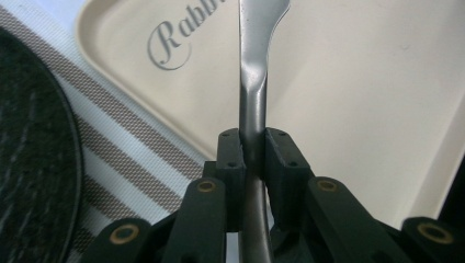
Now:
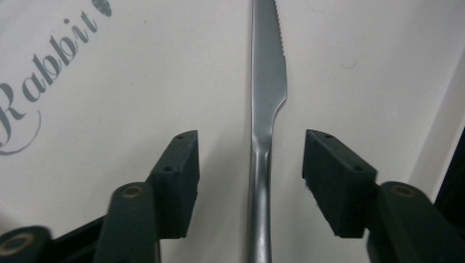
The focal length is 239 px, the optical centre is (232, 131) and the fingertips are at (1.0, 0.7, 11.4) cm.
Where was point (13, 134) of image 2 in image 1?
[172, 56]
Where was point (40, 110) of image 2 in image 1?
[190, 43]
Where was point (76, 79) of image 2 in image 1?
[215, 25]
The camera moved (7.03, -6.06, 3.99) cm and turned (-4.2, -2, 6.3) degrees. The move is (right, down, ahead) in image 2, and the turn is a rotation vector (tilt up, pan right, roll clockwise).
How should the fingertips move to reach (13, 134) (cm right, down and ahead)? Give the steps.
Same point in image 1: (172, 56)
Lens distortion: small
Corrected for the turn = (172, 56) rotated by (4.2, 2, -6.3) degrees = (170, 44)
Disparity in x = 170 - 13 = 157 px
Pixels from centre = 170 - 232 = -62 px
Depth = (focal length * move right - pixels from centre * move ahead) / disparity = (239 * 7.03 - (-62) * 3.99) / 157 = (1680.17 - (-247.38)) / 157 = 1927.55 / 157 = 12.3 cm
Right of the camera = (x - centre x) * depth / focal length = (13 - 232) * 12.3 / 239 = -11.3 cm
Down from the camera = (y - centre y) * depth / focal length = (134 - 131) * 12.3 / 239 = 0.2 cm
From the fingertips = (right, down, depth) - fingertips = (-11.3, 0.2, 12.3) - (1.0, 0.7, 11.4) = (-12.3, -0.5, 0.9) cm
Between the fingers? no
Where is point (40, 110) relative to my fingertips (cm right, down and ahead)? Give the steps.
Same point in image 1: (190, 43)
Lens distortion: small
Corrected for the turn = (190, 43) rotated by (4.2, 2, -6.3) degrees = (187, 28)
Disparity in x = 187 - 40 = 147 px
Pixels from centre = 187 - 232 = -45 px
Depth = (focal length * move right - pixels from centre * move ahead) / disparity = (239 * 7.03 - (-45) * 3.99) / 147 = (1680.17 - (-179.55)) / 147 = 1859.72 / 147 = 12.7 cm
Right of the camera: about -10.4 cm
Down from the camera: about -1.2 cm
From the fingertips = (right, down, depth) - fingertips = (-10.4, -1.2, 12.7) - (1.0, 0.7, 11.4) = (-11.4, -1.9, 1.3) cm
Between the fingers? no
